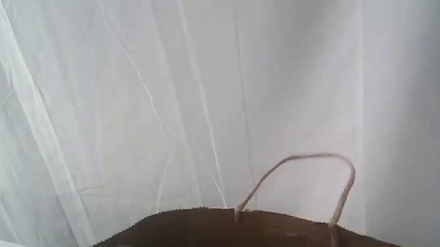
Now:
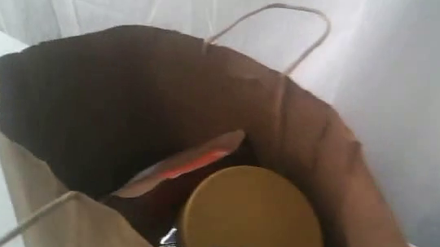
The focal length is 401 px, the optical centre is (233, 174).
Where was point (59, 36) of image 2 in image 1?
[70, 233]
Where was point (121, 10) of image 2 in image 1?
[128, 195]
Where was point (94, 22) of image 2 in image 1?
[104, 212]
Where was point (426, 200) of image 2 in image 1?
out of view
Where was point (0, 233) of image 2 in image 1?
out of view
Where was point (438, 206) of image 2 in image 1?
out of view
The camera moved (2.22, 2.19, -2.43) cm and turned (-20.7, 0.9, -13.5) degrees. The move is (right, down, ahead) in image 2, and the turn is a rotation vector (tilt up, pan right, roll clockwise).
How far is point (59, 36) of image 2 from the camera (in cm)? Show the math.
Match in image 1: (70, 233)
Lens distortion: small
Without the rotation = (70, 233) rotated by (20.7, -0.9, 13.5) degrees = (65, 45)
Disparity in y = 45 - 36 = 9 px, too small to triangulate
Depth ≈ 82.1 cm
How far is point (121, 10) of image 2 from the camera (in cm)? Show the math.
Match in image 1: (128, 195)
Lens distortion: small
Without the rotation = (128, 195) rotated by (20.7, -0.9, 13.5) degrees = (130, 19)
Disparity in x = 130 - 121 = 9 px, too small to triangulate
Depth ≈ 69.4 cm
